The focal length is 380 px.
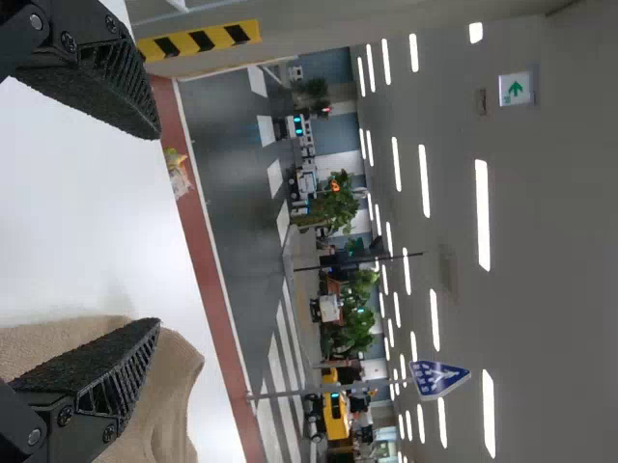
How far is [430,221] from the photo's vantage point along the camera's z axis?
6.56m

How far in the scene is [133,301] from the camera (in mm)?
426

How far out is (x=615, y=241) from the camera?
226.5 centimetres

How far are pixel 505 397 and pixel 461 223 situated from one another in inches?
84.62

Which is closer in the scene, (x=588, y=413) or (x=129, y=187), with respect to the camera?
(x=129, y=187)

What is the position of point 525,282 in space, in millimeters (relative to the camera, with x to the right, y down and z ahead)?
(1996, 500, 3457)

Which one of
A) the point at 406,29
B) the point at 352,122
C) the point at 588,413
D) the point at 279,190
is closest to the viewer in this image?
the point at 406,29

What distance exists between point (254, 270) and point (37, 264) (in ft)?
14.20

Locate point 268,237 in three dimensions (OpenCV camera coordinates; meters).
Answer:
(-0.607, 0.154, 5.862)

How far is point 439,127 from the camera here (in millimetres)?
5264

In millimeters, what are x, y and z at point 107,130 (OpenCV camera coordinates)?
(-224, -109, 421)

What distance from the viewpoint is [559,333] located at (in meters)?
3.02

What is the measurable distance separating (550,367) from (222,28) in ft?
11.88

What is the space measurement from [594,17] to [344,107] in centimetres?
1051.4

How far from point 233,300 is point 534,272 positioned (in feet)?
8.85

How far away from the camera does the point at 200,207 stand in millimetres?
3046

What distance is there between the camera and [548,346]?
10.564 ft

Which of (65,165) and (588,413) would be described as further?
(588,413)

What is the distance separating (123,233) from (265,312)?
14.981 feet

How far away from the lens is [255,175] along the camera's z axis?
5530mm

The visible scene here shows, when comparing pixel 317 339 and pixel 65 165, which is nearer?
pixel 65 165

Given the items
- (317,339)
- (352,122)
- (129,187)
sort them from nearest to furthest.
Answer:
(129,187) < (317,339) < (352,122)

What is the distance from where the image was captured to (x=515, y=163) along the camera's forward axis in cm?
332.9
